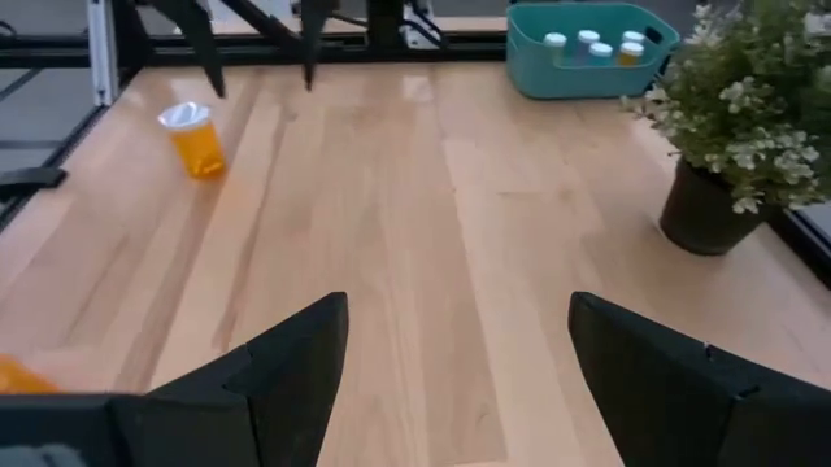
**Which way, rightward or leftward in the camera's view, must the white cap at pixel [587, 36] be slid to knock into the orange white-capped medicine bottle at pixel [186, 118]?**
leftward

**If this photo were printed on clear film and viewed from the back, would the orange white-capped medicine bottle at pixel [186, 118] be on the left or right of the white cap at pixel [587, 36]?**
right

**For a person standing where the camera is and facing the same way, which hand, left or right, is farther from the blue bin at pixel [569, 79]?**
left

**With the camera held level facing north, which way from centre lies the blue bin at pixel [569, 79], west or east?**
east

